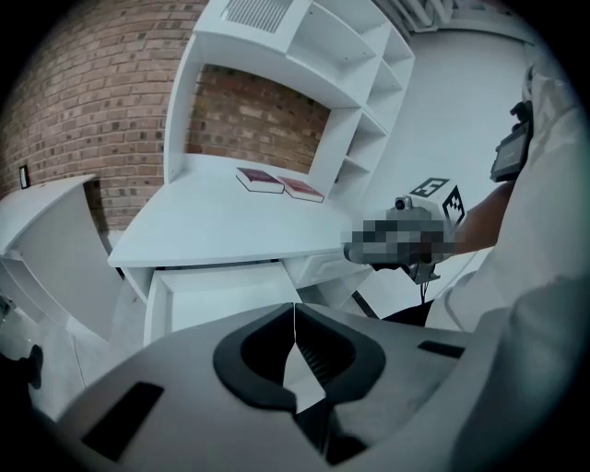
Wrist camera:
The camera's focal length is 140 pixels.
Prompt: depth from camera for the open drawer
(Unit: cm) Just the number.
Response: 34.8

